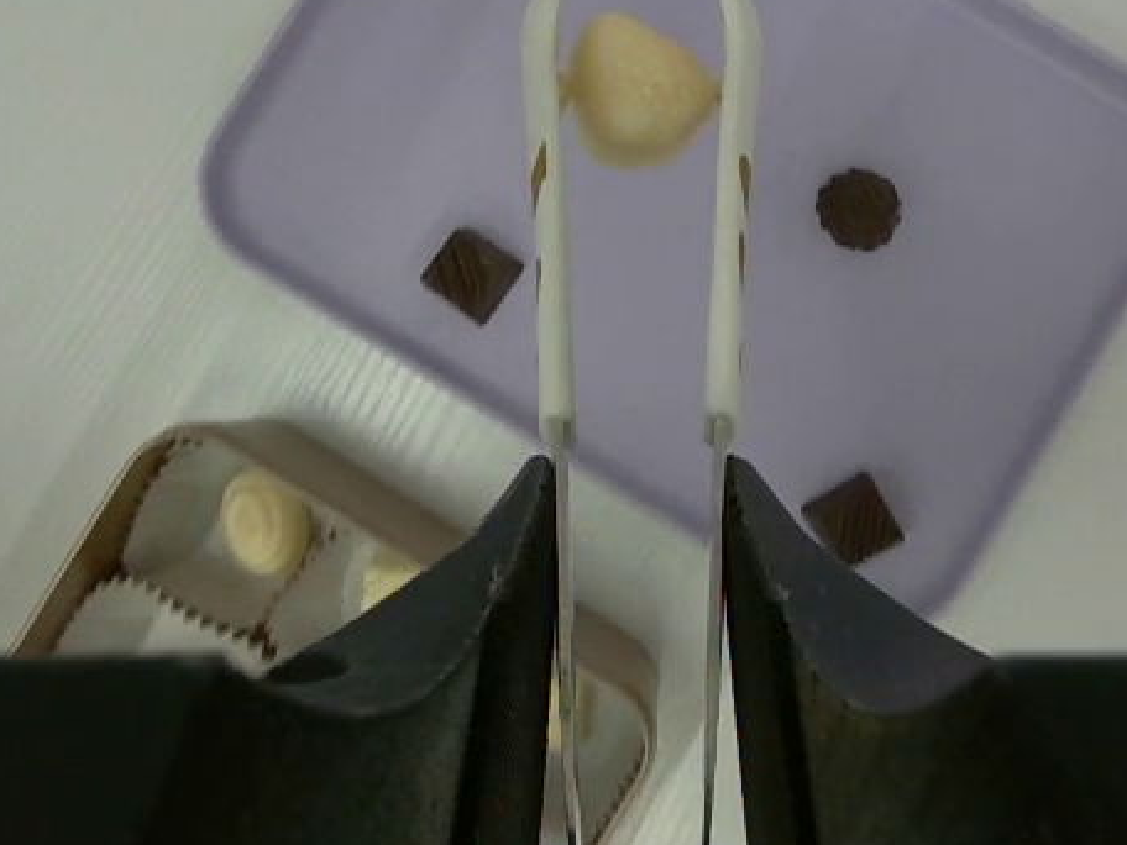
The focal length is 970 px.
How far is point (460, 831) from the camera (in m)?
0.064
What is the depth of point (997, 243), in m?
0.348
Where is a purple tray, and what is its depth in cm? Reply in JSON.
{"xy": [923, 361], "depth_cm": 34.6}
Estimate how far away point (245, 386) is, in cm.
35.0
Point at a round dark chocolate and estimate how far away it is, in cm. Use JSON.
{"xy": [858, 201], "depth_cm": 33.5}
